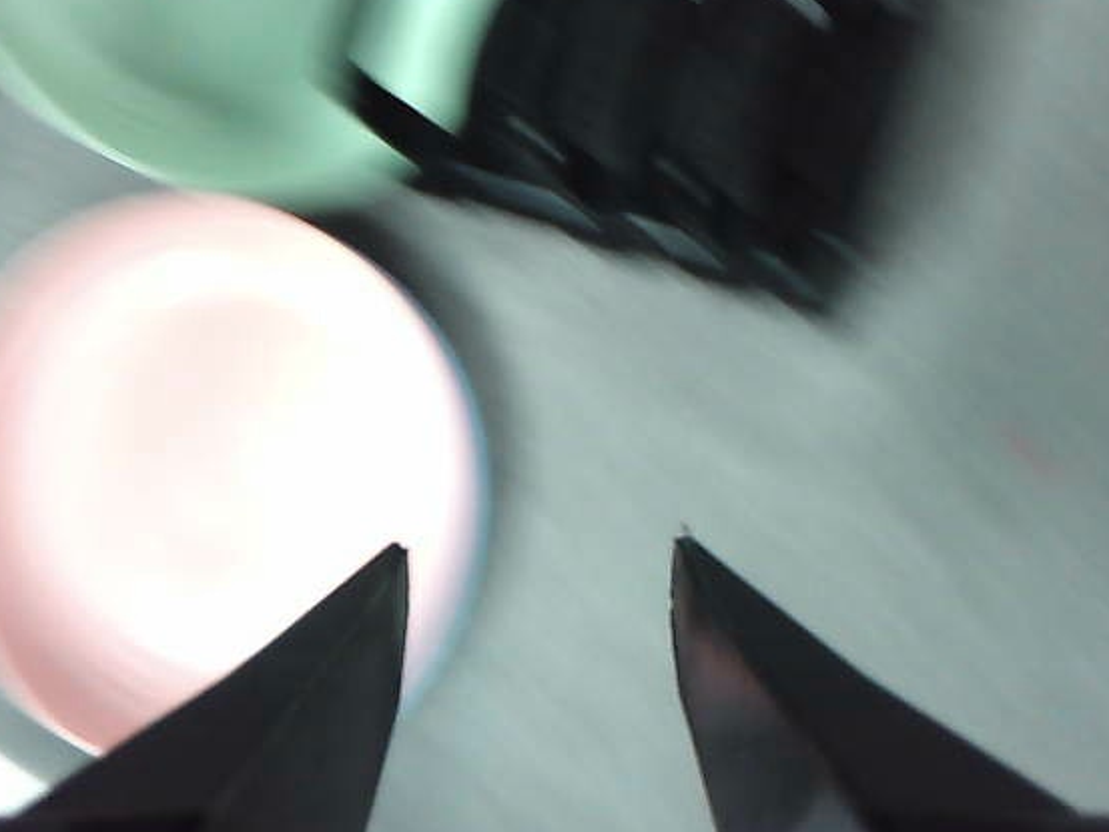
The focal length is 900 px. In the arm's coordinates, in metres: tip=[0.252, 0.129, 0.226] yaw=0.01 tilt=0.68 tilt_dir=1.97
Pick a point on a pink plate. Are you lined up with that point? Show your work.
Pink plate: at (199, 478)
Going straight down, the gripper lands at: (705, 584)
Error right in the picture: about -0.193 m
Error up in the picture: about 0.038 m
Picture right, in the arm's axes = (cos(yaw), sin(yaw)) = (cos(0.01), sin(0.01)) = (1.000, 0.010)
Picture up, in the arm's axes = (-sin(yaw), cos(yaw)) = (-0.010, 1.000)
Move = error right * picture right + error up * picture up = -0.193 * (1.000, 0.010) + 0.038 * (-0.010, 1.000) = (-0.193, 0.036) m
Goal = tip + move = (0.252, 0.129) + (-0.193, 0.036) = (0.059, 0.165) m
Distance to move = sqrt((-0.193)^2 + 0.036^2) = 0.196 m
Lined up (within 0.02 m)? 0.196 >= 0.02, so no
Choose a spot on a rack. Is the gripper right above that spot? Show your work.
Rack: at (680, 97)
Going straight down, the gripper lands at: (705, 584)
Error right in the picture: about 0.001 m
Error up in the picture: about 0.165 m
Picture right, in the arm's axes = (cos(yaw), sin(yaw)) = (cos(0.01), sin(0.01)) = (1.000, 0.010)
Picture up, in the arm's axes = (-sin(yaw), cos(yaw)) = (-0.010, 1.000)
Move = error right * picture right + error up * picture up = 0.001 * (1.000, 0.010) + 0.165 * (-0.010, 1.000) = (-0.001, 0.165) m
Goal = tip + move = (0.252, 0.129) + (-0.001, 0.165) = (0.251, 0.294) m
Distance to move = sqrt((-0.001)^2 + 0.165^2) = 0.165 m
Lined up (within 0.02 m)? 0.165 >= 0.02, so no
